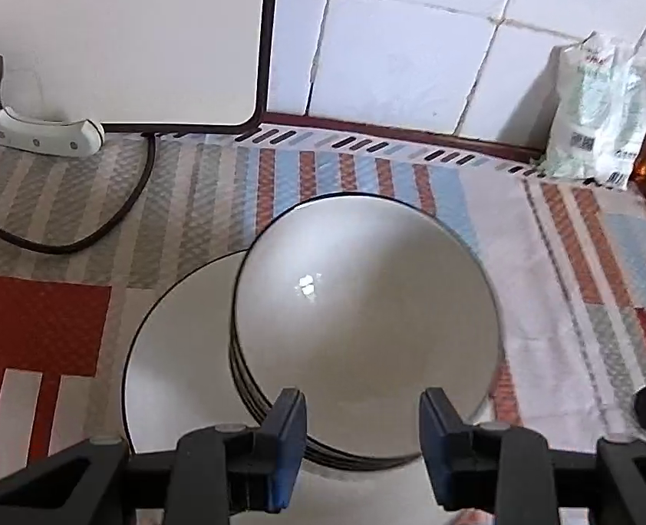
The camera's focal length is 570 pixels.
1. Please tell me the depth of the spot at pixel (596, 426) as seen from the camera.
14.3 in
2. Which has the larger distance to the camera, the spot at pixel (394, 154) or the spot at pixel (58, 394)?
the spot at pixel (394, 154)
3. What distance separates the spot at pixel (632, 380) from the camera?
15.5 in
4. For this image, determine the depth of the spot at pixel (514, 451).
3.5 in
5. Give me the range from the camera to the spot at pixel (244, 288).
9.1 in
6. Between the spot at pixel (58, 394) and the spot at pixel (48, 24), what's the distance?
11.2 in
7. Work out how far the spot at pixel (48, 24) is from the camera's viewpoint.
15.5 in
